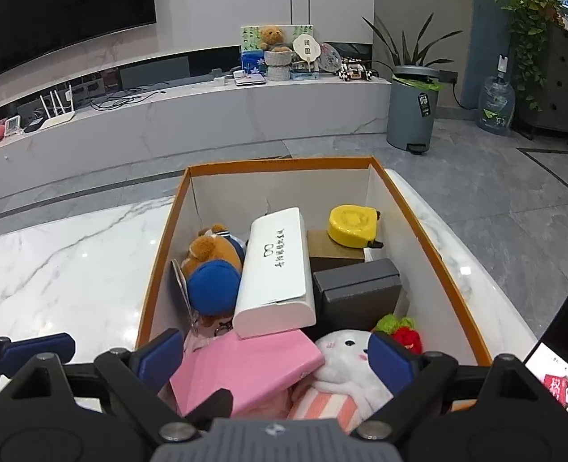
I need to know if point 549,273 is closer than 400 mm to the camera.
no
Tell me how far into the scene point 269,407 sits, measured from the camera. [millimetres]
217
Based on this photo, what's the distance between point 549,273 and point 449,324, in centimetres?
108.3
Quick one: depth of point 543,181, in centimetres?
144.5
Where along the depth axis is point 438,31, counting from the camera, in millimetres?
1678
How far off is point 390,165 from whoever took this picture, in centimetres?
147.2
